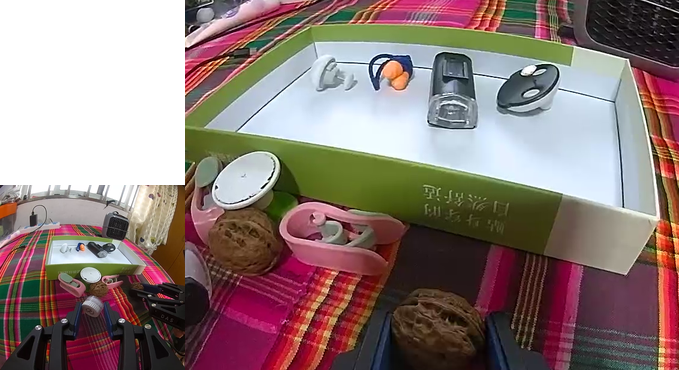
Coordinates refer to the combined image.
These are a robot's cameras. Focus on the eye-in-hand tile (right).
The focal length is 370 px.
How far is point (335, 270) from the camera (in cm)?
14.9
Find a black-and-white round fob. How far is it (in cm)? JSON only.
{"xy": [527, 87], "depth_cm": 20.1}
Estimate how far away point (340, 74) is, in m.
0.257
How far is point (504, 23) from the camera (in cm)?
32.4
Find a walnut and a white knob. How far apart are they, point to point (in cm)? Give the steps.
Walnut: at (437, 340), depth ≈ 10.4 cm
White knob: at (330, 75), depth ≈ 23.2 cm
Gap across the image ≈ 15.7 cm
Depth gap = 23.2 − 10.4 = 12.8 cm
Distance = √(gap across the image² + depth gap²) = √(15.7² + 12.8²) = 20.3 cm
